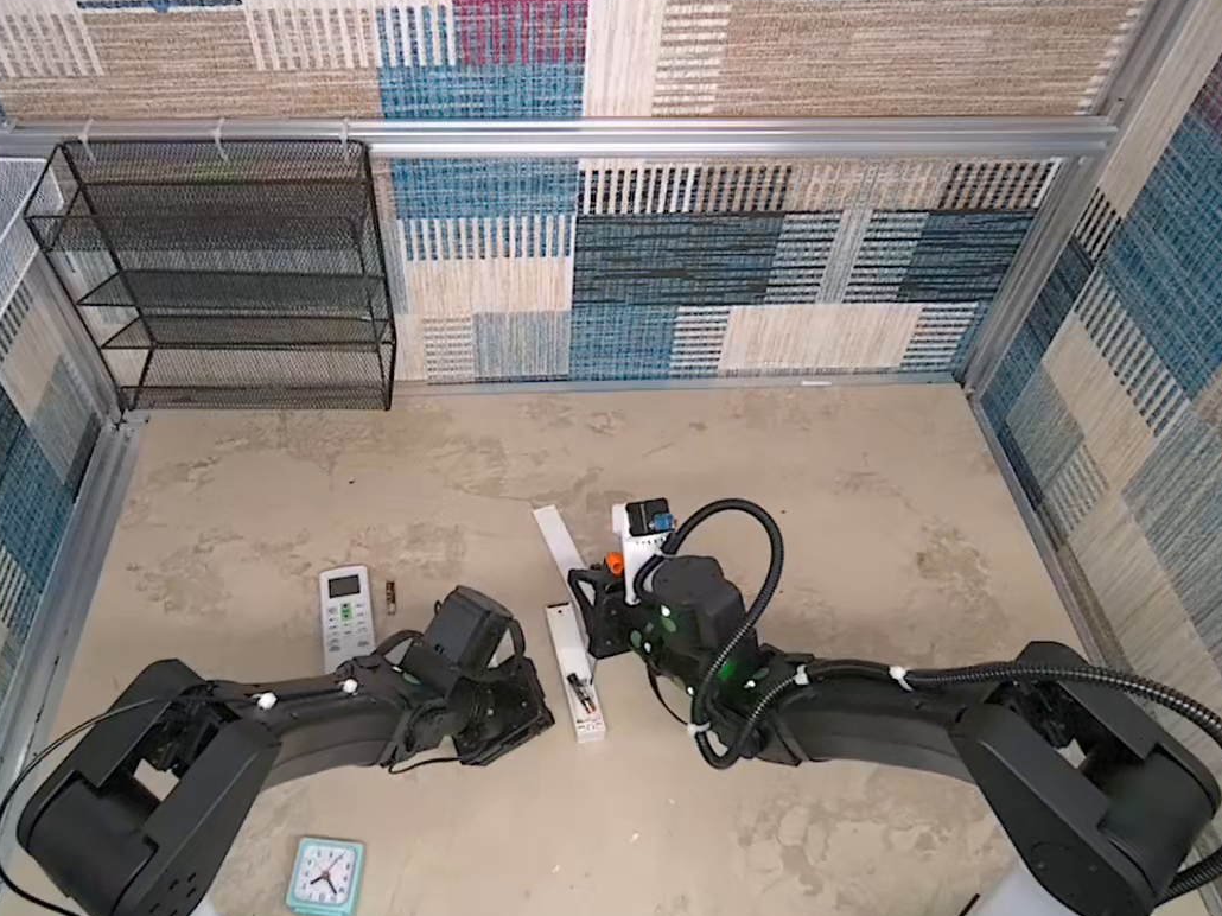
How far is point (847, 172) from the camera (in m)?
1.052
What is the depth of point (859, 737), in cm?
60.8
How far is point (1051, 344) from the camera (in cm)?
112.2
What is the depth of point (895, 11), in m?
0.901
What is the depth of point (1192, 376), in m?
0.885
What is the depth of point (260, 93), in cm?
94.6
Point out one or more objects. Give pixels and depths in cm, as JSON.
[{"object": "black wire mesh shelf", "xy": [208, 274], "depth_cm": 112.9}, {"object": "teal square clock", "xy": [325, 872], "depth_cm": 81.6}]
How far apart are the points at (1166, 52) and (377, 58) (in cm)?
79.7
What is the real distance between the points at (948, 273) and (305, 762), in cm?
101.6
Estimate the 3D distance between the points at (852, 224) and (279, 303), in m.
0.730
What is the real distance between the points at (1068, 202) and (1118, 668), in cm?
53.8
